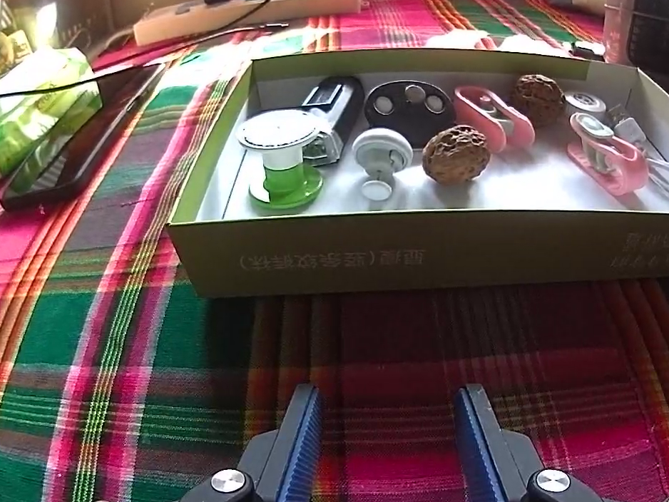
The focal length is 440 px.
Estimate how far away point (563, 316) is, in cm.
14.9
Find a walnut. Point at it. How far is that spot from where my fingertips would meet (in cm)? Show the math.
Where the fingertips would meet: pixel (387, 400), depth ≈ 13.1 cm
Walnut: pixel (458, 153), depth ≈ 17.4 cm
Ahead = object depth - fingertip depth = 17.4 - 13.1 = 4.3 cm
Right of the fingertips ≈ 2.9 cm
Down from the fingertips ≈ -8.9 cm
Distance = √(ahead² + right² + down²) = √(4.3² + 2.9² + (-8.9)²) = 10.3 cm
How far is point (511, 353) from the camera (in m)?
0.140
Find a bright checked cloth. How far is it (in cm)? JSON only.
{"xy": [58, 369], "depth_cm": 13.3}
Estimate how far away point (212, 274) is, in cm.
14.0
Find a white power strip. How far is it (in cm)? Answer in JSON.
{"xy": [192, 18], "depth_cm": 37.0}
